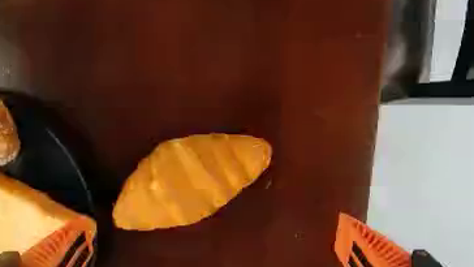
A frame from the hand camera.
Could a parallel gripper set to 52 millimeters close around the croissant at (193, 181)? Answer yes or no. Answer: No.
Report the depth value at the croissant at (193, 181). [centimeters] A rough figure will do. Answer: It's about 23 centimeters away.
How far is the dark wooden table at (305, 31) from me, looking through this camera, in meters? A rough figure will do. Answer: Its depth is about 0.25 meters.
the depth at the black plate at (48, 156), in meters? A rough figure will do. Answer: Close to 0.28 meters.
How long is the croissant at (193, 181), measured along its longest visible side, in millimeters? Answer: It measures roughly 114 millimeters.
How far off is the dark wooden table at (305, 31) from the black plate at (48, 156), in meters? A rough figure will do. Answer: Roughly 0.24 meters in a straight line.
